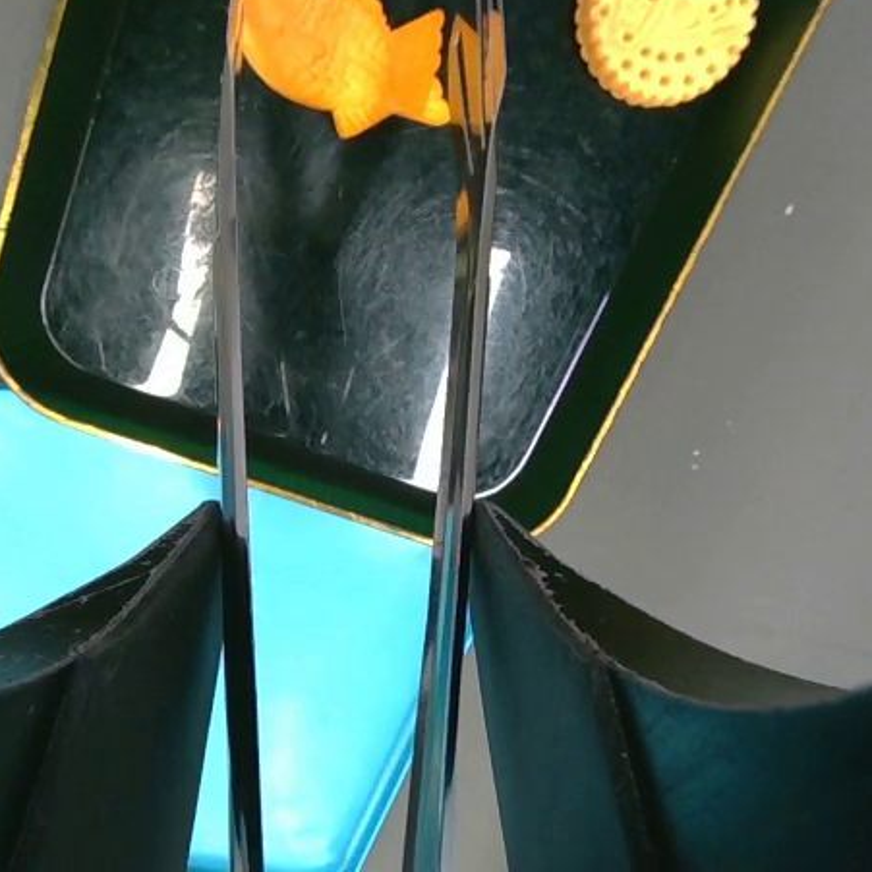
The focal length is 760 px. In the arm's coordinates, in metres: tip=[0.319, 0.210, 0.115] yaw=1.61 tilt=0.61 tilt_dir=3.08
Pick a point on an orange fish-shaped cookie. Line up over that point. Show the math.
Orange fish-shaped cookie: at (329, 51)
Spot straight below the gripper: (330, 397)
Gap right in the image ≈ 0.000 m
Gap up in the image ≈ 0.098 m
Image right, in the arm's axes = (cos(yaw), sin(yaw)) = (cos(1.61), sin(1.61)) = (-0.039, 0.999)
Image up, in the arm's axes = (-sin(yaw), cos(yaw)) = (-0.999, -0.039)
Move = gap right × image right + gap up × image up = 0.000 × (-0.039, 0.999) + 0.098 × (-0.999, -0.039) = (-0.098, -0.004) m
Goal = tip + move = (0.319, 0.210) + (-0.098, -0.004) = (0.221, 0.206) m
Distance to move = √((-0.098)² + (-0.004)²) = 0.098 m
Lined up already (within 0.02 m)? 0.098 ≥ 0.02, so no
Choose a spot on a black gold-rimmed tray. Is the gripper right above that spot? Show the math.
Black gold-rimmed tray: at (136, 234)
Spot straight below the gripper: (330, 397)
Gap right in the image ≈ -0.056 m
Gap up in the image ≈ 0.050 m
Image right, in the arm's axes = (cos(yaw), sin(yaw)) = (cos(1.61), sin(1.61)) = (-0.039, 0.999)
Image up, in the arm's axes = (-sin(yaw), cos(yaw)) = (-0.999, -0.039)
Move = gap right × image right + gap up × image up = -0.056 × (-0.039, 0.999) + 0.050 × (-0.999, -0.039) = (-0.048, -0.058) m
Goal = tip + move = (0.319, 0.210) + (-0.048, -0.058) = (0.271, 0.152) m
Distance to move = √((-0.048)² + (-0.058)²) = 0.075 m
Lined up (within 0.02 m)? 0.075 ≥ 0.02, so no
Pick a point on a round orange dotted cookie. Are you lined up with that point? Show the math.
Round orange dotted cookie: at (668, 18)
Spot straight below the gripper: (330, 397)
Gap right in the image ≈ 0.090 m
Gap up in the image ≈ 0.109 m
Image right, in the arm's axes = (cos(yaw), sin(yaw)) = (cos(1.61), sin(1.61)) = (-0.039, 0.999)
Image up, in the arm's axes = (-sin(yaw), cos(yaw)) = (-0.999, -0.039)
Move = gap right × image right + gap up × image up = 0.090 × (-0.039, 0.999) + 0.109 × (-0.999, -0.039) = (-0.112, 0.086) m
Goal = tip + move = (0.319, 0.210) + (-0.112, 0.086) = (0.207, 0.296) m
Distance to move = √((-0.112)² + 0.086²) = 0.141 m
Lined up (within 0.02 m)? 0.141 ≥ 0.02, so no
